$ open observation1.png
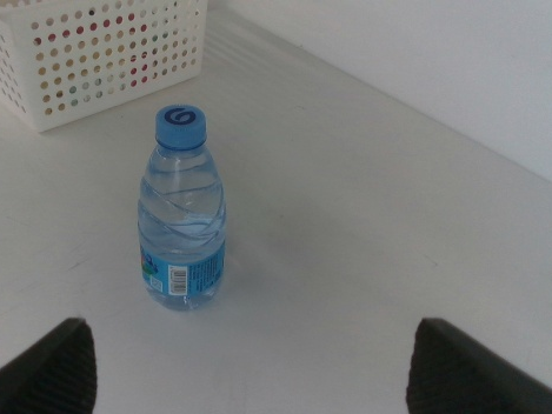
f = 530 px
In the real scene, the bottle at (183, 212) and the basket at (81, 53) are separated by 29 centimetres, point to point.
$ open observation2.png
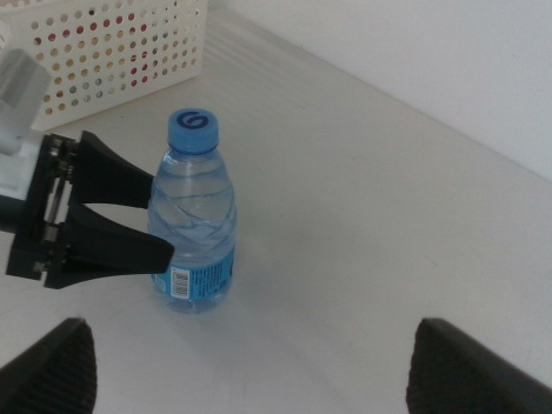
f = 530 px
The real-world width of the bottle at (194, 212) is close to 6 centimetres.
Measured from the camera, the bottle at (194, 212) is 35 centimetres away.
